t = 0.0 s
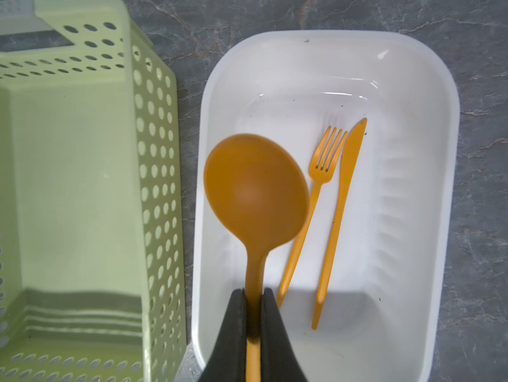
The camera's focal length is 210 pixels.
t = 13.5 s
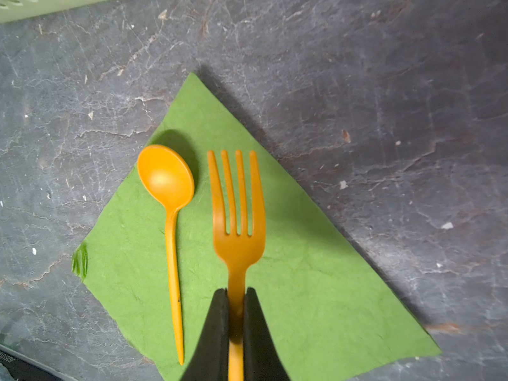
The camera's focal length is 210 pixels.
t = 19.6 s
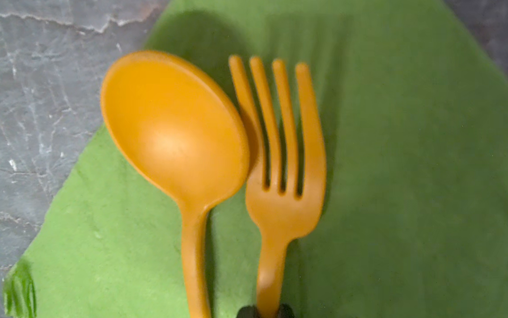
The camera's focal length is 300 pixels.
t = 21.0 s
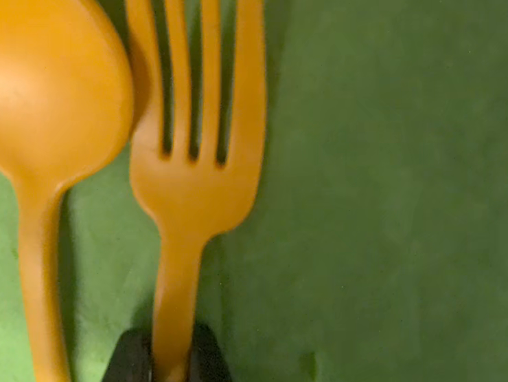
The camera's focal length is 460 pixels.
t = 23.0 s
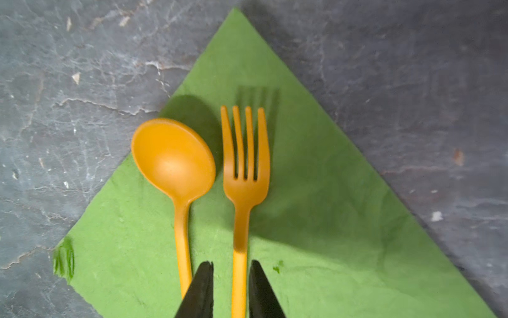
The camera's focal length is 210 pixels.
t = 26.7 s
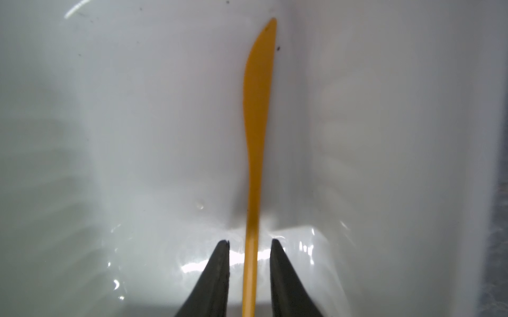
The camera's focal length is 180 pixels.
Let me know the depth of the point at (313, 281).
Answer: approximately 10.8 centimetres
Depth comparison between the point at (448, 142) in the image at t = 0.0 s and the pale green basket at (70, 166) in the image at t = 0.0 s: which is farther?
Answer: the pale green basket at (70, 166) in the image at t = 0.0 s
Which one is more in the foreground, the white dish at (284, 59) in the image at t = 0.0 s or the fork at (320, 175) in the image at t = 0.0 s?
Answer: the white dish
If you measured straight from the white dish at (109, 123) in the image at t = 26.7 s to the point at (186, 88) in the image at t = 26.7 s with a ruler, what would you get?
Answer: approximately 4.8 centimetres
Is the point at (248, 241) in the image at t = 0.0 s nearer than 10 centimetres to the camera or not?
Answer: yes
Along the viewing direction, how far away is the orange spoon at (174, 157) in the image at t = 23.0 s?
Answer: approximately 9.7 centimetres
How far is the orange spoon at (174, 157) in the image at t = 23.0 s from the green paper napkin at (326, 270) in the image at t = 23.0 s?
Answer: approximately 9.2 centimetres
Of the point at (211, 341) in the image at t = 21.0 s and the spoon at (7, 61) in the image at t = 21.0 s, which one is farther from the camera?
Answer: the point at (211, 341) in the image at t = 21.0 s
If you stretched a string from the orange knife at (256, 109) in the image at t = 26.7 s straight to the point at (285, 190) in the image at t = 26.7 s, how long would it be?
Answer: approximately 4.5 centimetres
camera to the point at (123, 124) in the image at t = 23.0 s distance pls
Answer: approximately 11.0 centimetres
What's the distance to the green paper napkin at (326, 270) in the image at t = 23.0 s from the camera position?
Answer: approximately 11.3 centimetres
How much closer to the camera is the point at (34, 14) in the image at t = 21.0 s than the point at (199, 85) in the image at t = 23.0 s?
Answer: 3.3 centimetres
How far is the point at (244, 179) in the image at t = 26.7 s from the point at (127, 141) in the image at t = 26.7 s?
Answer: approximately 6.9 centimetres
